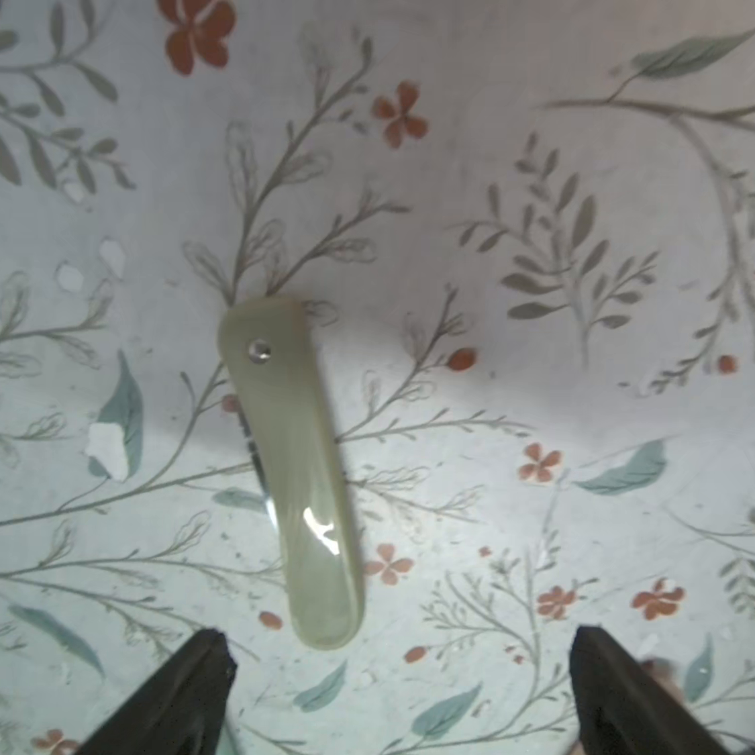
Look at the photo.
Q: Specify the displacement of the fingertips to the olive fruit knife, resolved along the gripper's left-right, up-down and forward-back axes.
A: Left: 3.4 cm; up: 1.2 cm; forward: 4.3 cm
